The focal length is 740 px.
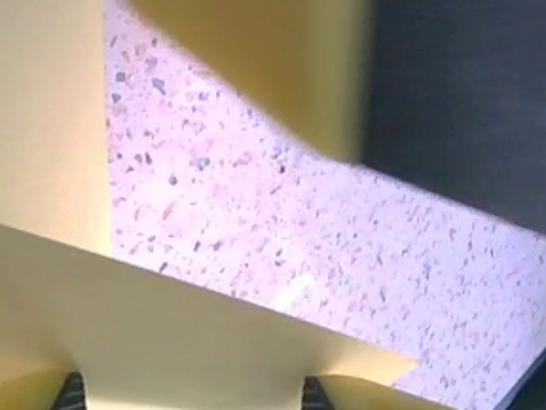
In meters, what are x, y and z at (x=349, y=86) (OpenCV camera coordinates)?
(0.008, -0.012, 0.076)

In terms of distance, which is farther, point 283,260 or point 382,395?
point 283,260

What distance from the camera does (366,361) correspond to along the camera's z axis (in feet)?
0.363

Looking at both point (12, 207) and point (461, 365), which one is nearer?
point (12, 207)

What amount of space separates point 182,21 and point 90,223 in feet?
0.205

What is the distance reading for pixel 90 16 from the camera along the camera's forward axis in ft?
0.410

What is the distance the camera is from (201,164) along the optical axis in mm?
158

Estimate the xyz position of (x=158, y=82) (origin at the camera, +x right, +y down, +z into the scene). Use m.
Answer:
(-0.023, -0.024, 0.142)

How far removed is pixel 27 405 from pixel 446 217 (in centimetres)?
19.7

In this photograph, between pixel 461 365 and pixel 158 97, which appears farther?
pixel 461 365

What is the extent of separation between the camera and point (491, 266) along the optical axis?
29.8 cm

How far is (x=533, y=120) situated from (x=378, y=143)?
1.6 cm

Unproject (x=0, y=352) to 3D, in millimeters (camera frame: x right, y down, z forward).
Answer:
(-41, 22, 110)

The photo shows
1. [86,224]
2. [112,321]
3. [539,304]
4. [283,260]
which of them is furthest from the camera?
[539,304]

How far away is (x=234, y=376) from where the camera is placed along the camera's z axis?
4.49 inches

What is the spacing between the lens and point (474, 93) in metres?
0.077

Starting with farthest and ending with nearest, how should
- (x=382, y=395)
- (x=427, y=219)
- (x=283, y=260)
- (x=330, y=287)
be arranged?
(x=427, y=219), (x=330, y=287), (x=283, y=260), (x=382, y=395)

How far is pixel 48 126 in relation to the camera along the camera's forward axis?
0.125 m

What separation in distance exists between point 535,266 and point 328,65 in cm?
28.2

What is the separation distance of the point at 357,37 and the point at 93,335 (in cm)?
6.0

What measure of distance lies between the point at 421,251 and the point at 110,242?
0.131 m

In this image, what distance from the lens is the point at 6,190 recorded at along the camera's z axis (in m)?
0.123

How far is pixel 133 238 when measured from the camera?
0.488ft
